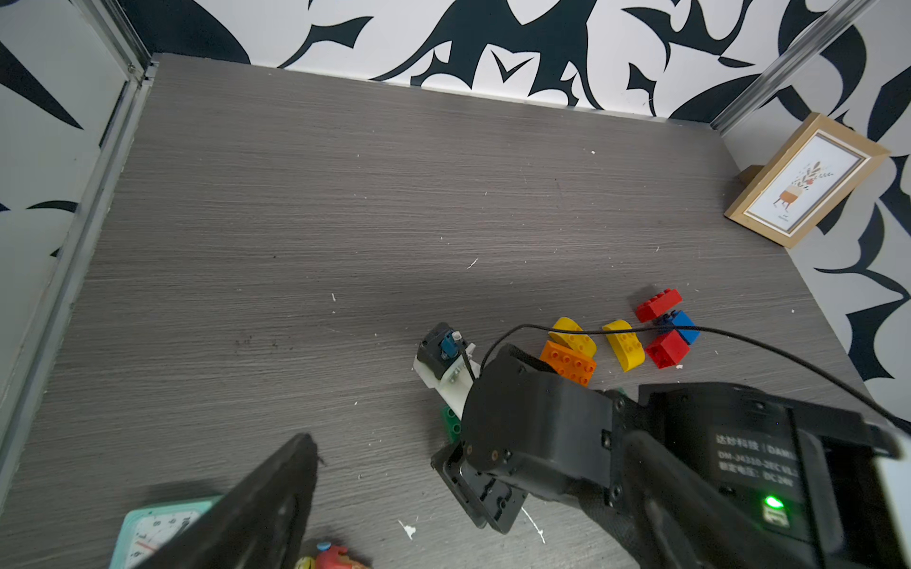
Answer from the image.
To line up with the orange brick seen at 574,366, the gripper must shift right.
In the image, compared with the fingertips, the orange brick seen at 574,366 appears higher.
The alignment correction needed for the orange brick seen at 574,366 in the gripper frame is 13.7 centimetres to the right and 18.6 centimetres down.
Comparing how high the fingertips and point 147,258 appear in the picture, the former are lower.
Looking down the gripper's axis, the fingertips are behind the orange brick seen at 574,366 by 24.1 centimetres.
